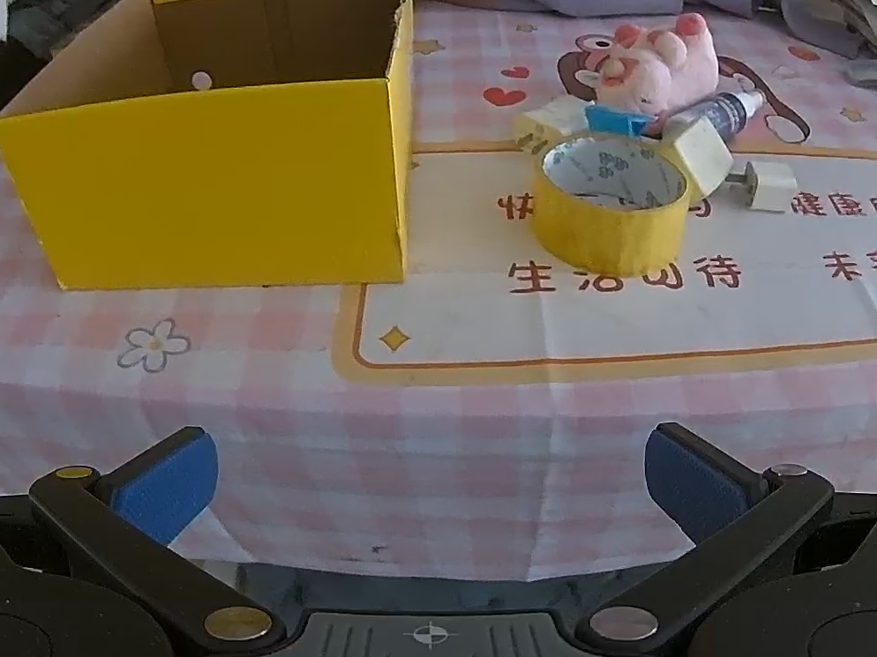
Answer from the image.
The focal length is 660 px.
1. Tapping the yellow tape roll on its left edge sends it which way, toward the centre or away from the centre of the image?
Away from the centre
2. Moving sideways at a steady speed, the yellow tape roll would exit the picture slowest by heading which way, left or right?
Left
